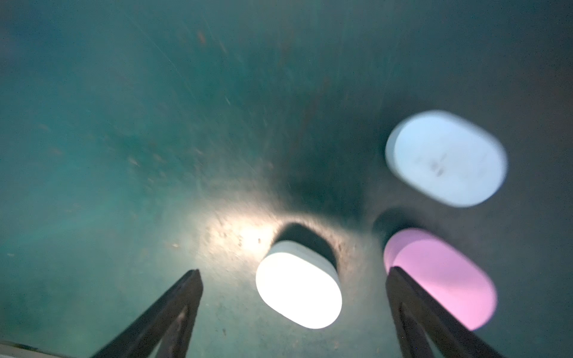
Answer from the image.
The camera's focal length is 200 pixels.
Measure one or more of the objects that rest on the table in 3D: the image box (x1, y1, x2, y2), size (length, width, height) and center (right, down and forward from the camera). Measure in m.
1. white oval block: [256, 240, 342, 329]; [0.058, 0.042, 0.024]; [0.010, 0.066, 0.149] m

